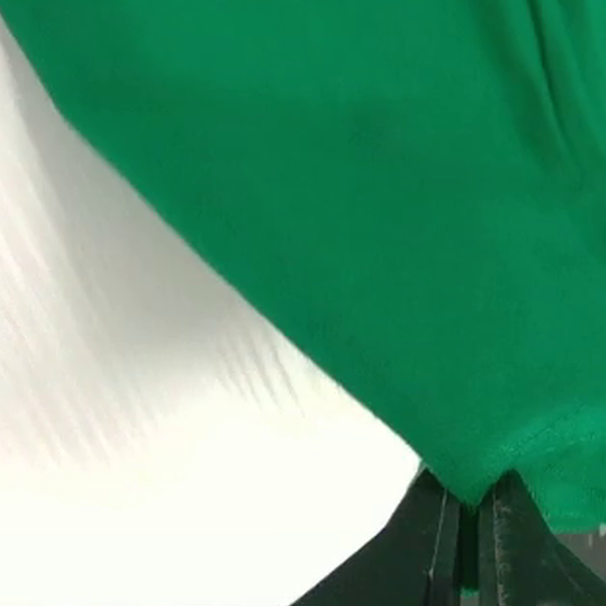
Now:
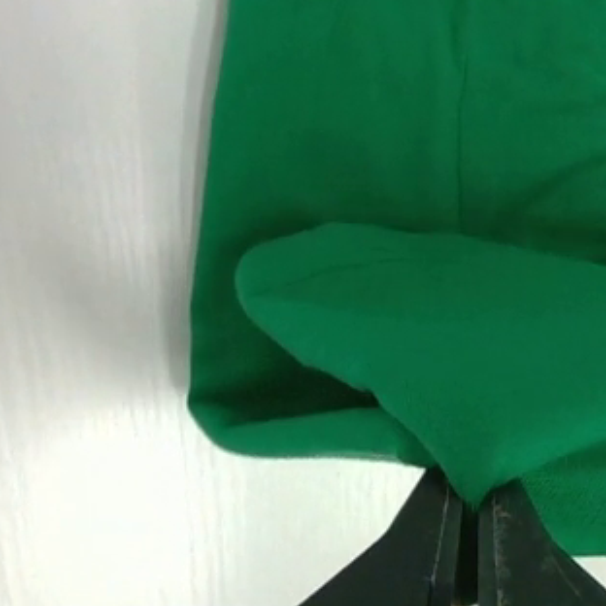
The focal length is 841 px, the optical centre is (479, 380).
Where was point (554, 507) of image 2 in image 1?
moved
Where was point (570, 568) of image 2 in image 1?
on the gripper
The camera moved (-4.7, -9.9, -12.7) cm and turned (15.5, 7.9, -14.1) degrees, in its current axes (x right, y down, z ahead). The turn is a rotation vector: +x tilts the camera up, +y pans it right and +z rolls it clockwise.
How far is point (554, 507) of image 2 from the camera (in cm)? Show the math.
Match in image 1: it moved, so can't triangulate
Estimated depth ≈ 16.0 cm
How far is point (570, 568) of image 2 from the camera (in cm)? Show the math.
Match in image 1: it moves with the camera, so can't triangulate
Estimated depth ≈ 9.5 cm
